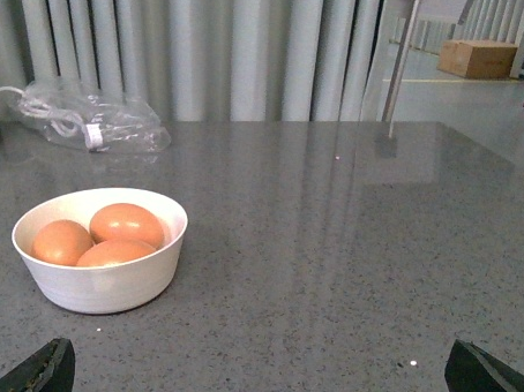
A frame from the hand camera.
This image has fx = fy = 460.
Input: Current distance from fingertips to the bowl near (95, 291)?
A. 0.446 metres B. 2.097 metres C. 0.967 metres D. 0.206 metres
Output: D
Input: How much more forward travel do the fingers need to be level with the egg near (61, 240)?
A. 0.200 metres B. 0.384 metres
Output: A
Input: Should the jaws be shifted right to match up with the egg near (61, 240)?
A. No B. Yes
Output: A
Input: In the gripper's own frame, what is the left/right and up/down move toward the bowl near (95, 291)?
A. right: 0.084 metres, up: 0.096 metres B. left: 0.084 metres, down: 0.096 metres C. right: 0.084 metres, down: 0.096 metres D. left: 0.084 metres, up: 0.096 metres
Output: B
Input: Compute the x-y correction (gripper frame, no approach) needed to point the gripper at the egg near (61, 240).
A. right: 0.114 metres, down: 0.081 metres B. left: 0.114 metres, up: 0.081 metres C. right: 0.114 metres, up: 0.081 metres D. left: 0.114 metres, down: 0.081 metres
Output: D
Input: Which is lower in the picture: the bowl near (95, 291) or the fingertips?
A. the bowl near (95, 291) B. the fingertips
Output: B
